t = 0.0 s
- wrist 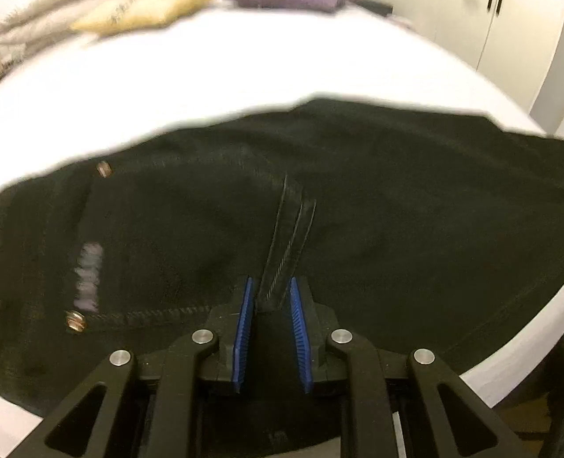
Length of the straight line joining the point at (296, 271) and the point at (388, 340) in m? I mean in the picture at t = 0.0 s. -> 0.059 m
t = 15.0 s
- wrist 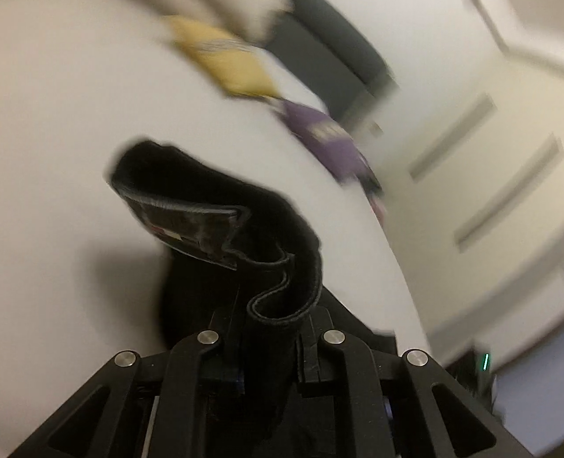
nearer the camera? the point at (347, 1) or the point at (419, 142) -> the point at (347, 1)
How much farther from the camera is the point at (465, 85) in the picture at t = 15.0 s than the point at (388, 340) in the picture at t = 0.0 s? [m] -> 2.046 m
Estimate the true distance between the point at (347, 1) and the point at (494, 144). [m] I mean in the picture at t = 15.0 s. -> 1.751 m
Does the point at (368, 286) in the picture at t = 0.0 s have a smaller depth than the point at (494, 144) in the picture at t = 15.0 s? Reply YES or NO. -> YES
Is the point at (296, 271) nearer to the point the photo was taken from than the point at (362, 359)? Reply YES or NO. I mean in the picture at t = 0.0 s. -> NO
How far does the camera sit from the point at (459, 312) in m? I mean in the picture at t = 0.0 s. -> 0.126 m
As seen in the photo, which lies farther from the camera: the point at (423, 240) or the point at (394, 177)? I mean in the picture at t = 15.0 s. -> the point at (394, 177)
